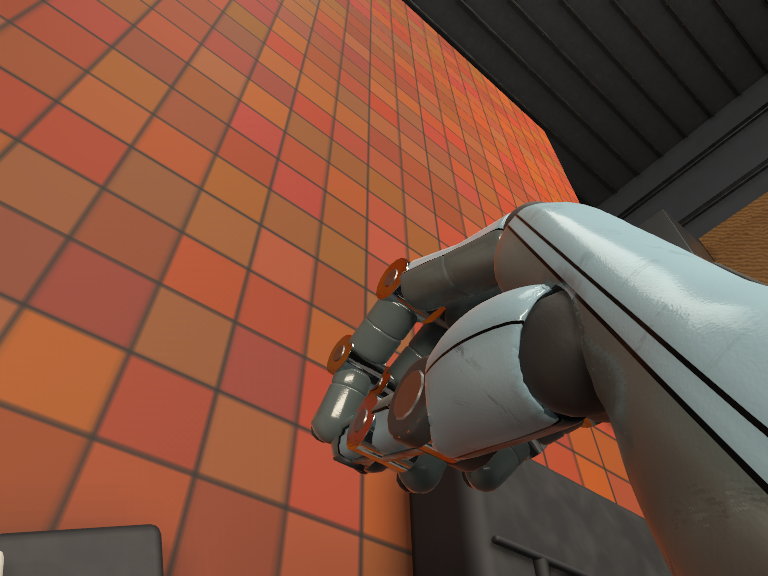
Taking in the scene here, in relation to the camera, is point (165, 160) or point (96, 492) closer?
point (96, 492)

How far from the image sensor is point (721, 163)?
15.886 feet

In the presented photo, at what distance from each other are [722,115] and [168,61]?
561.6 centimetres

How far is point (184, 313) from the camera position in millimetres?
515

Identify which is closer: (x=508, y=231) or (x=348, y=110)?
(x=508, y=231)

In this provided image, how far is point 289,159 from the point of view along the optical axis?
0.81 m

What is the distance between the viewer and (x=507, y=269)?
13.3 centimetres

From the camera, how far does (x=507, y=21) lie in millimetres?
4618

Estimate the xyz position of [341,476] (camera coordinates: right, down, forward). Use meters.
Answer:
(-0.039, 0.174, 0.522)

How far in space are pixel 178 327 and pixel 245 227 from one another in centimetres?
18.4

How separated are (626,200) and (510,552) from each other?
18.533ft

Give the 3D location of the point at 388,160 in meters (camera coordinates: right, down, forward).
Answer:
(0.008, -0.239, 1.059)

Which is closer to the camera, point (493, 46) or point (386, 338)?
point (386, 338)

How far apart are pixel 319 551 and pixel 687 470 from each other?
0.45 m

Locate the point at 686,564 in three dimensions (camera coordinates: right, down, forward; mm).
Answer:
(35, 32, 65)

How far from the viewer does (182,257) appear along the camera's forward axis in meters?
0.56

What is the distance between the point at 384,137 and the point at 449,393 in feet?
3.43

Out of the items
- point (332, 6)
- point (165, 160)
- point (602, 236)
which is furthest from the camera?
point (332, 6)

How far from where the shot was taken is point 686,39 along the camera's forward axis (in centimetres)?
472.9

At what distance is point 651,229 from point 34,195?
4.35 meters

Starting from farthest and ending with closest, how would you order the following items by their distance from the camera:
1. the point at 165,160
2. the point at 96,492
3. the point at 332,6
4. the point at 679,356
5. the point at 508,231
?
the point at 332,6
the point at 165,160
the point at 96,492
the point at 508,231
the point at 679,356

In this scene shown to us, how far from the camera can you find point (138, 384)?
44.2cm

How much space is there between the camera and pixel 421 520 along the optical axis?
518 mm
